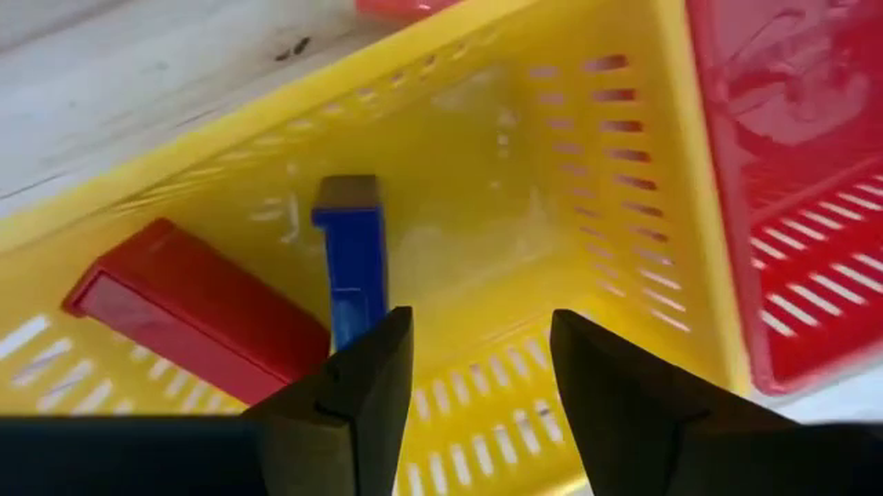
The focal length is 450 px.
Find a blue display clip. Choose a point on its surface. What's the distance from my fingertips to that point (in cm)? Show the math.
Where the fingertips would meet: at (485, 326), depth ≈ 10.9 cm
Blue display clip: at (348, 211), depth ≈ 10.4 cm
Forward = object depth − fingertip depth = 10.4 − 10.9 = -0.5 cm
Right of the fingertips ≈ -3.2 cm
Down from the fingertips ≈ -2.8 cm
Distance = √(forward² + right² + down²) = √((-0.5)² + (-3.2)² + (-2.8)²) = 4.3 cm
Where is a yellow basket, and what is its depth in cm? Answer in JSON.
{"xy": [516, 112], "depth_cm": 13.3}
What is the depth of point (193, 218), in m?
0.13
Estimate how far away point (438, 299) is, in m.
0.15
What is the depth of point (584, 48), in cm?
9.6
